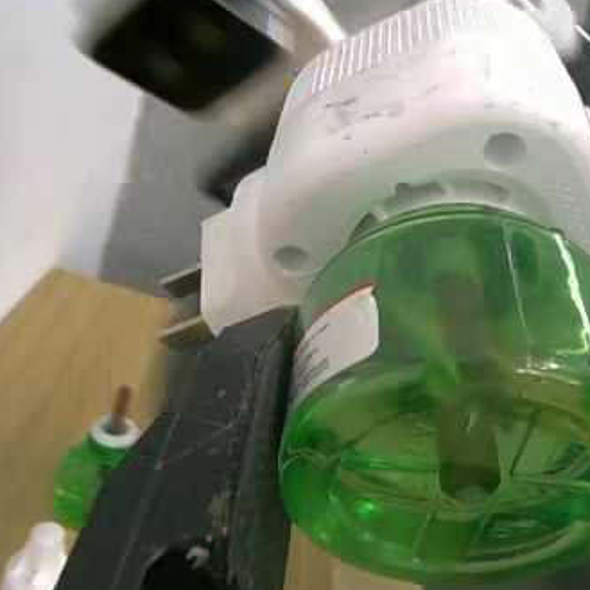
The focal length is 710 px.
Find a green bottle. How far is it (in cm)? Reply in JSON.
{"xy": [470, 395], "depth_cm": 6.9}
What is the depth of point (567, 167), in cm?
9.5
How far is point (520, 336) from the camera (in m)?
0.07
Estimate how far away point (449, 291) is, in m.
0.08
